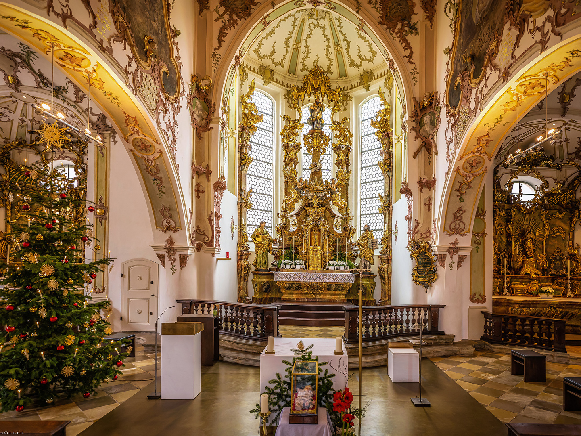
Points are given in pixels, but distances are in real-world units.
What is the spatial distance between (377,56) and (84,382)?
14.7 metres

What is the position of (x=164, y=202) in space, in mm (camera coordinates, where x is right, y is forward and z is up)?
(-3204, 9422, 382)

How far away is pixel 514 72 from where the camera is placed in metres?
6.36

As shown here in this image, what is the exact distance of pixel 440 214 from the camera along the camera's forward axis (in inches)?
391

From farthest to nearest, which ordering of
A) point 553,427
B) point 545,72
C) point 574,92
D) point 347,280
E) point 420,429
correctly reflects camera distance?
point 347,280
point 574,92
point 545,72
point 420,429
point 553,427

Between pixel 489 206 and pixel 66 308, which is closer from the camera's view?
pixel 66 308

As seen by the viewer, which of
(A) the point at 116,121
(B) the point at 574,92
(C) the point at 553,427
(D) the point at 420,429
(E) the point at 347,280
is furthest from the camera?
(E) the point at 347,280

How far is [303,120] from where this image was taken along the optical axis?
16.8 m

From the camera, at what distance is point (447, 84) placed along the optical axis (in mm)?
9673

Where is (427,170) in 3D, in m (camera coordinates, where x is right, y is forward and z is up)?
(3.90, 10.87, 1.35)

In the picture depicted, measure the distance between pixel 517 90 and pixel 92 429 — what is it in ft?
28.1

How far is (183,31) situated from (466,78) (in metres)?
7.05

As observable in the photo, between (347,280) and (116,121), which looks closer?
(116,121)

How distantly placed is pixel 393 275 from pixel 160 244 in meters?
7.82

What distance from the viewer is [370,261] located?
14.3 m

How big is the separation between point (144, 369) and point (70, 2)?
21.7ft

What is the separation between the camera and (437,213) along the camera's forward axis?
10.2 metres

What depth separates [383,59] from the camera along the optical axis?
15175mm

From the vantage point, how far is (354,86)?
16518mm

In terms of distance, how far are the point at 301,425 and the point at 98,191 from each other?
983cm

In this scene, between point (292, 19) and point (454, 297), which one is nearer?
point (454, 297)

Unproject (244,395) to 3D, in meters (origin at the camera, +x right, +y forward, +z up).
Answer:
(-0.76, 6.23, -2.95)

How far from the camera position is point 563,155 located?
1244cm
